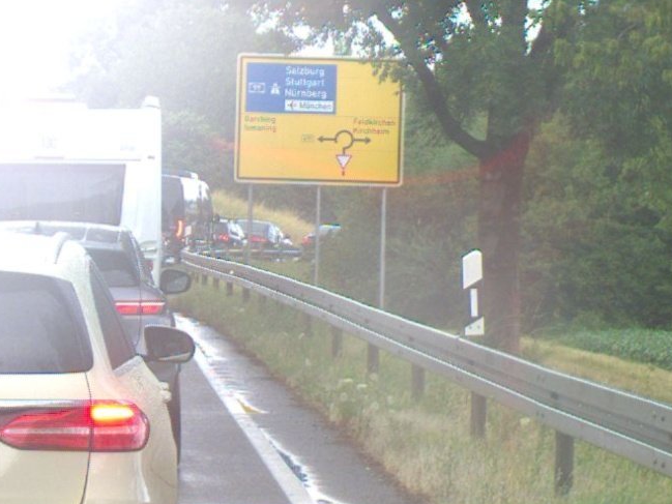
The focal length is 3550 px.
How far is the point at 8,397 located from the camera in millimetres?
10814

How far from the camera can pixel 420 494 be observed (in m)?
20.5

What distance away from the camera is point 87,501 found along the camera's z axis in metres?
10.8

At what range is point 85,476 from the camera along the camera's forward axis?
426 inches

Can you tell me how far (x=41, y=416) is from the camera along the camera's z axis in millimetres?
10815

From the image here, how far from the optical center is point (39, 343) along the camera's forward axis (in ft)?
35.5
